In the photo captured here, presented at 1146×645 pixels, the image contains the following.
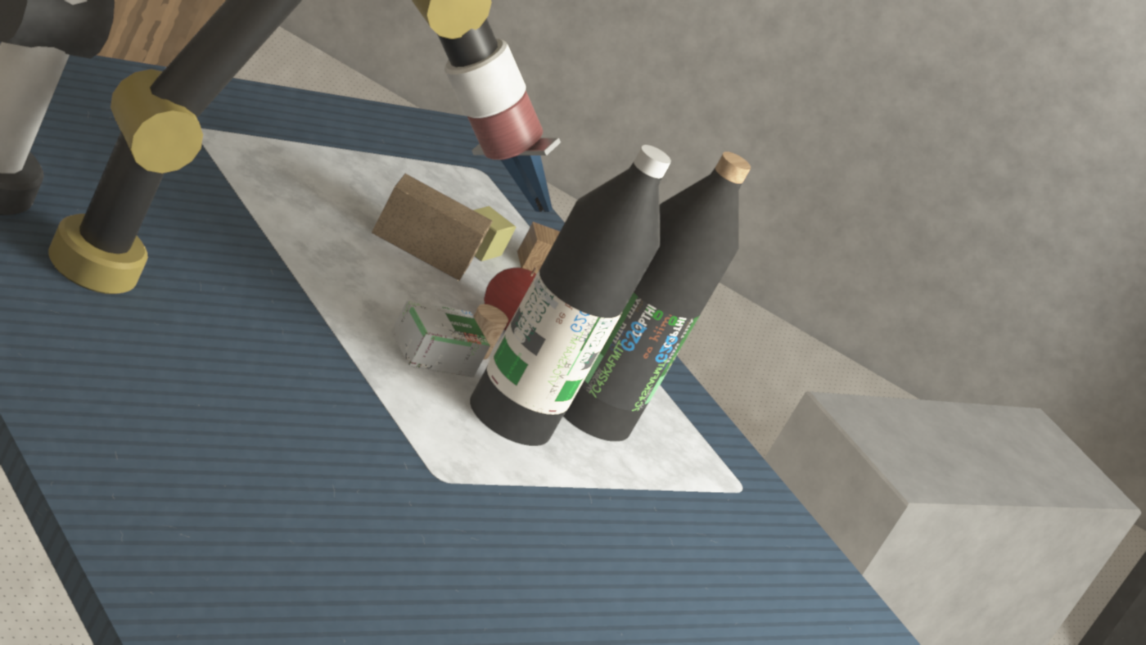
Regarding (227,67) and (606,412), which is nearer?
(227,67)

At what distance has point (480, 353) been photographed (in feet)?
7.433

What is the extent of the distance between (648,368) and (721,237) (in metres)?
0.154

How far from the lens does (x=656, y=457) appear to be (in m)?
2.320

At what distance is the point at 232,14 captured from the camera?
6.570 ft

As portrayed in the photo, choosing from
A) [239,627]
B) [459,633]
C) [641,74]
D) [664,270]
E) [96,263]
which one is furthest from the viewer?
[641,74]

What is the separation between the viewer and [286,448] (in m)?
2.019

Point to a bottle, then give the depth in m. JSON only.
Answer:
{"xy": [573, 304], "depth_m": 2.144}

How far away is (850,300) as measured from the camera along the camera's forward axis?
16.613 feet

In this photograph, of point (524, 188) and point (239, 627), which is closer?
point (239, 627)

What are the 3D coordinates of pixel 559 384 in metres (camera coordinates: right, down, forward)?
(-0.013, 0.058, 2.186)

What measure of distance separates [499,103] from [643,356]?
0.282 m

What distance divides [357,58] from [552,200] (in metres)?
0.548

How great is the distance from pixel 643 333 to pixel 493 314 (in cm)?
16.5

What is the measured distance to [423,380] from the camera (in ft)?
7.322

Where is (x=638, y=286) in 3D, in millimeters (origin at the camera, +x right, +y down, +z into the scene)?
(64, -34, 2230)

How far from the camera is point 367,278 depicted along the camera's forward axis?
2.353 m

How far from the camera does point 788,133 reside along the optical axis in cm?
496.9
